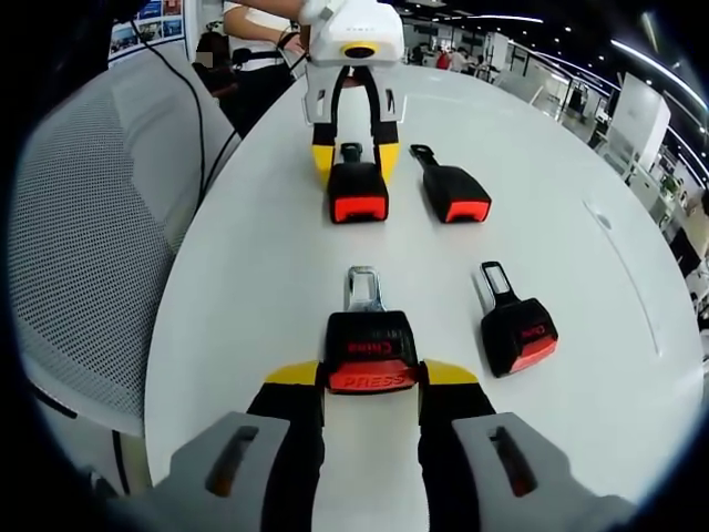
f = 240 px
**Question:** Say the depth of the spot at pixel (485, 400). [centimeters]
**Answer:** ~6.8 cm

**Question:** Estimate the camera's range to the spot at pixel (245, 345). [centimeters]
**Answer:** ~13.9 cm

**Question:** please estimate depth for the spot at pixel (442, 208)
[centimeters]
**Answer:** ~20.0 cm

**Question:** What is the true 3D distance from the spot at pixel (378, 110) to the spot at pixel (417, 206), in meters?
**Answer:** ~0.105 m

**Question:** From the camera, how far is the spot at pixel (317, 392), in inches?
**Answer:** ~3.1 in

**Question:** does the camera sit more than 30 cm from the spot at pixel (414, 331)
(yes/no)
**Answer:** No

